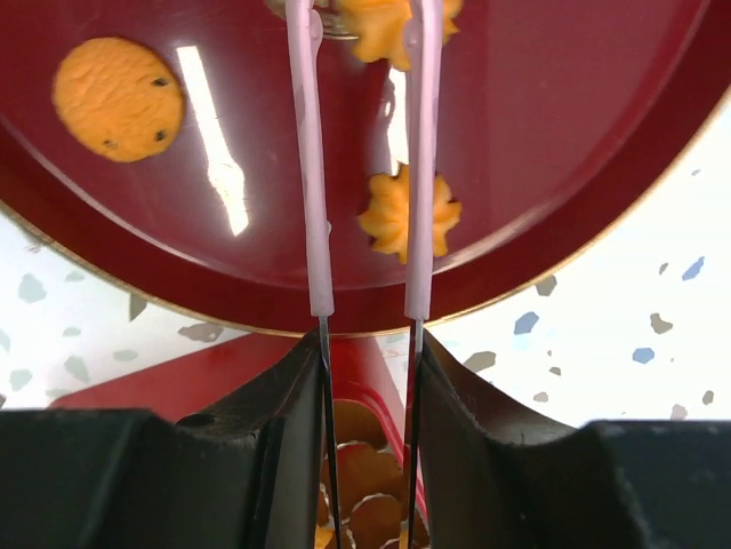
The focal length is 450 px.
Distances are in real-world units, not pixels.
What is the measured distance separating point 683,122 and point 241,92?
0.17m

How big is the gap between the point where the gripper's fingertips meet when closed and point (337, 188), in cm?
7.1

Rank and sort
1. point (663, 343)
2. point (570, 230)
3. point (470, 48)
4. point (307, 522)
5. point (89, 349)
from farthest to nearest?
point (663, 343), point (89, 349), point (570, 230), point (470, 48), point (307, 522)

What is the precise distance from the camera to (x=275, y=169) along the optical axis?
0.598 feet

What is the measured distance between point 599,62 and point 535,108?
1.14 inches

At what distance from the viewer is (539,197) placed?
20.1cm

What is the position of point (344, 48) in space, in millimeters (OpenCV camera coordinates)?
(-11, -85, 163)

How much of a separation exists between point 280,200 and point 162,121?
0.171ft

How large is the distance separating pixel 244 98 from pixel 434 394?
0.433 ft

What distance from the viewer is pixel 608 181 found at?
0.19 m

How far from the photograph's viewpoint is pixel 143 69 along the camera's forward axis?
15.5 centimetres

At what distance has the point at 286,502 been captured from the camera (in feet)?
0.25

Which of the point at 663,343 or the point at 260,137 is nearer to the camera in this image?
the point at 260,137

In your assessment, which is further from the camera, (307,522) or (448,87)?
(448,87)

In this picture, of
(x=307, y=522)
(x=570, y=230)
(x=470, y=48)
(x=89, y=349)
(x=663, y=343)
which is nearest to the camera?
(x=307, y=522)

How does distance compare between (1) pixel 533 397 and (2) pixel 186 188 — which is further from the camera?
(1) pixel 533 397

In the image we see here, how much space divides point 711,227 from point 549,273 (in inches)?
3.98

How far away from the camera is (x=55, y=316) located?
0.682ft

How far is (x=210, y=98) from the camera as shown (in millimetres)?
167

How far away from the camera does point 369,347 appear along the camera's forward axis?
0.21m

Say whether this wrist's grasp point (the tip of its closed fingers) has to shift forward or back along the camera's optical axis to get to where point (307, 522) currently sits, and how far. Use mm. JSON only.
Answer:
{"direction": "back", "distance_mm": 50}

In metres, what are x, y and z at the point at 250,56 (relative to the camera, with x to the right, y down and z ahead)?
(-0.045, -0.081, 0.161)

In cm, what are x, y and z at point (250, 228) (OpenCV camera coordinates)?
(-5.3, -2.3, 19.4)

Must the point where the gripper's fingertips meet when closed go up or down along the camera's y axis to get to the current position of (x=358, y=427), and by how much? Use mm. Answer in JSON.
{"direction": "down", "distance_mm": 49}

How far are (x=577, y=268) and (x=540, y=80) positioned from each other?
95 millimetres

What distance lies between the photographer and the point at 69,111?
15.9cm

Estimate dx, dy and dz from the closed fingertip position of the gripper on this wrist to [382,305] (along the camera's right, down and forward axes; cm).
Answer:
(0.5, -0.7, 5.7)
